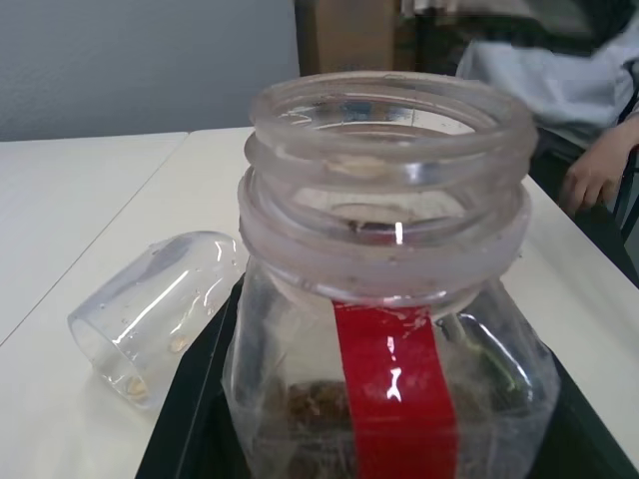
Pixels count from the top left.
depth check: pixel (x=77, y=440) vs pixel (x=189, y=367), which is farther
1) pixel (x=189, y=367)
2) pixel (x=77, y=440)
2

Pixel (x=142, y=182) closer than 78cm to the lens?
1) No
2) Yes
2

I'd like to know how much farther pixel (x=549, y=297) is than pixel (x=26, y=454) from where the camera is.
1) 13.9cm
2) 27.7cm
3) 7.0cm
3

Say the depth of pixel (x=27, y=354).
1) 15.2cm
2) 23.6cm
2

Tell me how far into the scene pixel (x=564, y=246) sits, measured from the camera.
1) 29.7cm
2) 17.3cm
3) 10.1cm
1

Straight-line distance, pixel (x=549, y=297) to pixel (x=142, y=182)?
1) 40.7cm
2) 125.1cm
3) 71.4cm
1

